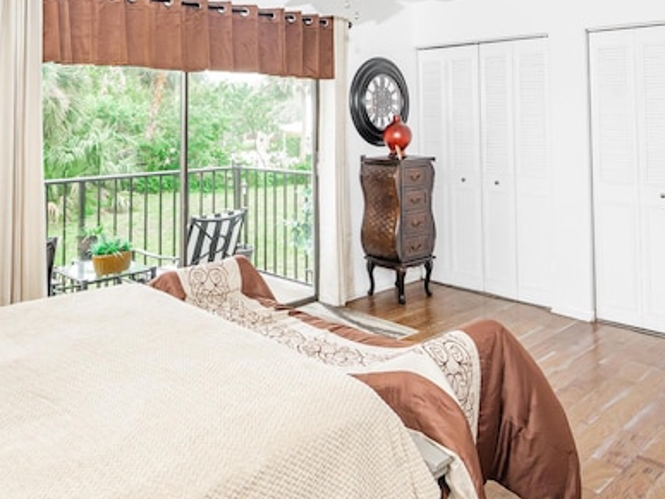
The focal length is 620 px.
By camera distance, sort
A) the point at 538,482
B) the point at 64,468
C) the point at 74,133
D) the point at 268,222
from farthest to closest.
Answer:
the point at 268,222 → the point at 74,133 → the point at 538,482 → the point at 64,468

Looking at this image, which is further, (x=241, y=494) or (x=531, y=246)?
(x=531, y=246)

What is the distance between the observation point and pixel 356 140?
5.22 meters

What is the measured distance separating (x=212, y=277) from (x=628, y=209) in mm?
3205

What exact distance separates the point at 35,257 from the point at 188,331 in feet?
4.66

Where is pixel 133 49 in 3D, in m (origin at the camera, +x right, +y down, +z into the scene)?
(-1.16, -1.17, 3.49)

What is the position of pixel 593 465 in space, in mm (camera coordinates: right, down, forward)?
(1103, 924, 2892)

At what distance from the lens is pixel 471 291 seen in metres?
5.63

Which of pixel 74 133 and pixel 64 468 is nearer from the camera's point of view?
pixel 64 468

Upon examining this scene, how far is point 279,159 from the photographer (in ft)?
16.4

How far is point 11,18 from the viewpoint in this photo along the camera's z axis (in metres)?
3.01

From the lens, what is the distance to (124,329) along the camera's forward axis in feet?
7.42

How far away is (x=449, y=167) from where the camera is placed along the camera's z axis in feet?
18.6

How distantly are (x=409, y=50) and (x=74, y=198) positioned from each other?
131 inches

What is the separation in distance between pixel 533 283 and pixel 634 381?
1.56m

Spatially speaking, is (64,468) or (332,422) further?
(332,422)

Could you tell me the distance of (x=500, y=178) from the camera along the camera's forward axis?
5.37 metres

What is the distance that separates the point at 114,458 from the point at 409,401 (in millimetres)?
937

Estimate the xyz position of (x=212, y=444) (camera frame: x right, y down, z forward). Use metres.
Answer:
(-0.29, 0.47, 1.49)

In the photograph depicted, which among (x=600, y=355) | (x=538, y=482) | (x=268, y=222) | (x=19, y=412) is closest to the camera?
(x=19, y=412)

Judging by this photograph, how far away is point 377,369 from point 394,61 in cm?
394

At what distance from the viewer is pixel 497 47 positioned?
17.2ft

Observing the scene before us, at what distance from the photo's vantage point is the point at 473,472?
1.90 metres
